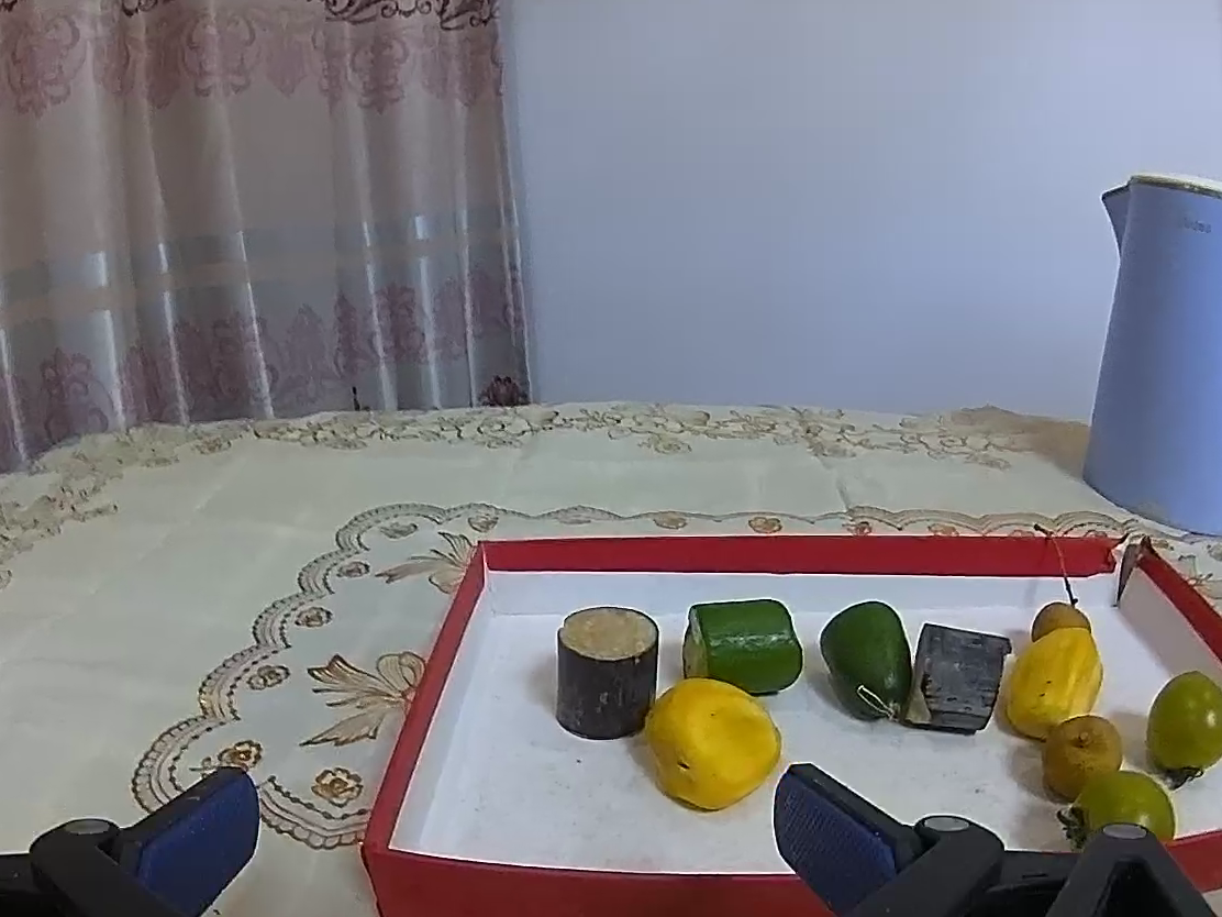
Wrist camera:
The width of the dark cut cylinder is 3 cm.
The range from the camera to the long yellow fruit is 25 cm.
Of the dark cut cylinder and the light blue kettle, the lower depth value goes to the dark cut cylinder.
